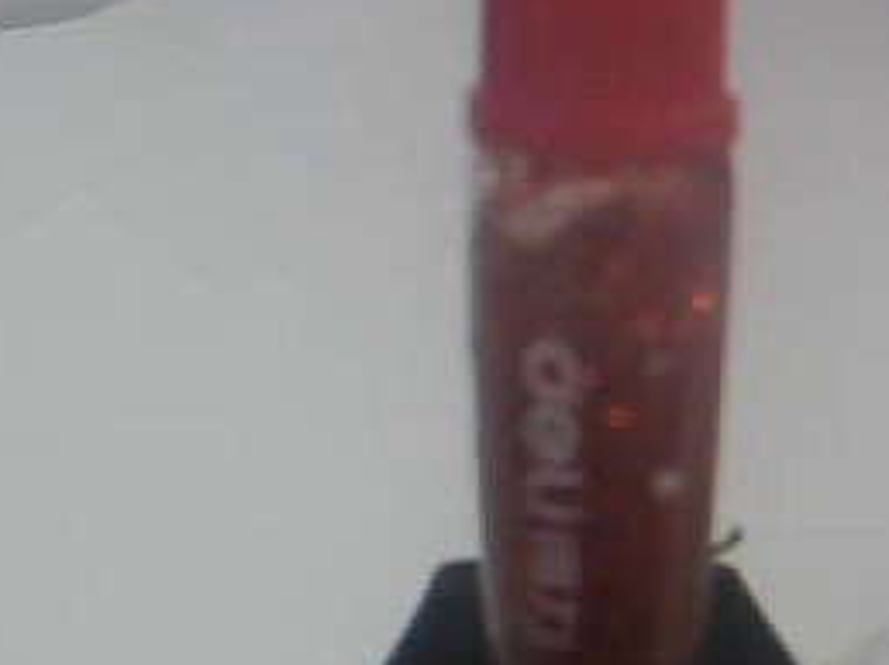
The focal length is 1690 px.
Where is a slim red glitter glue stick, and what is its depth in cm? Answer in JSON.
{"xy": [604, 118], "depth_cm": 8.0}
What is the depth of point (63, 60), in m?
0.744
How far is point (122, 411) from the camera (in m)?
0.487
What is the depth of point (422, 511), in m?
0.442
